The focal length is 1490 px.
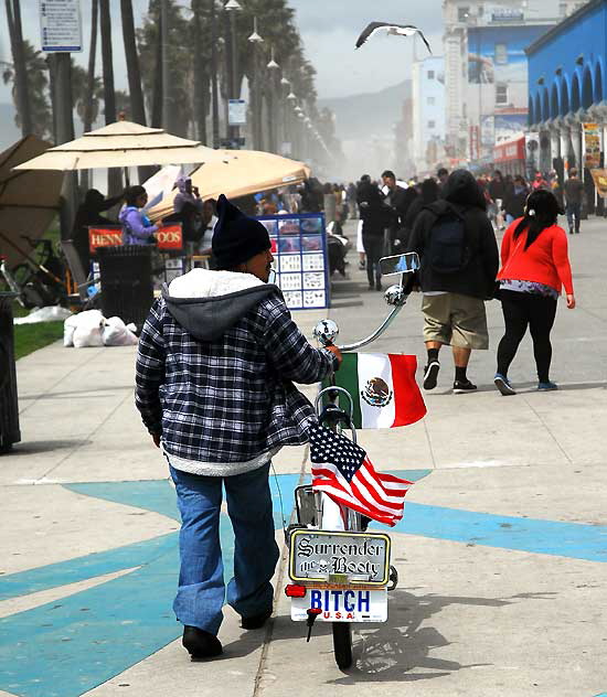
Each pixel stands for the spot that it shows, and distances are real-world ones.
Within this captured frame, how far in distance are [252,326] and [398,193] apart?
62.2 ft

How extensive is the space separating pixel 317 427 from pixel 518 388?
266 inches

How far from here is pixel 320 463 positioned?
481cm

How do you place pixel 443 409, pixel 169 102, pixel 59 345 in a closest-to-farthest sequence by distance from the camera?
pixel 443 409
pixel 59 345
pixel 169 102

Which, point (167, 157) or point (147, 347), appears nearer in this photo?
point (147, 347)

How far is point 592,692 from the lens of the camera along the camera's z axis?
15.1 feet

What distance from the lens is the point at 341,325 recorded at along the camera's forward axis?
17.4 metres

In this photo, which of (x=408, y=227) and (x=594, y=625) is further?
(x=408, y=227)

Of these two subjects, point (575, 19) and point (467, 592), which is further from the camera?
point (575, 19)

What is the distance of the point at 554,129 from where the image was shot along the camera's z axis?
71.4 m

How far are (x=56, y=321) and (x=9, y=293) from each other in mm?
11057

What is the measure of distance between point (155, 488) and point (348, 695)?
3.90 metres

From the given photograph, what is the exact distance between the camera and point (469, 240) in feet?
36.8

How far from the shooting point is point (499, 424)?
9945 mm

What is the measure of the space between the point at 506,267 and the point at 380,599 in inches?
265

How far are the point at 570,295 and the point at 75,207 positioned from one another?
15.4 m

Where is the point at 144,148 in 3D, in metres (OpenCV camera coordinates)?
(-2.15, -2.70, 20.14)

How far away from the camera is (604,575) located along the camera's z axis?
6000 mm

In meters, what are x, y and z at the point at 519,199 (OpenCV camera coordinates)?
(4.81, -3.33, 33.31)

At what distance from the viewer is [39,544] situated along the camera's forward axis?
7055mm

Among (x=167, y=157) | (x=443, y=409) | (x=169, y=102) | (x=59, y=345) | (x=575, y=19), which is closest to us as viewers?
(x=443, y=409)

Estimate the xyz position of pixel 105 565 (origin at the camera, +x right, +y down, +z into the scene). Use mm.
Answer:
(-871, 953, 6570)

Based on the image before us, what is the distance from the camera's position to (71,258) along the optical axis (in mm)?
19750
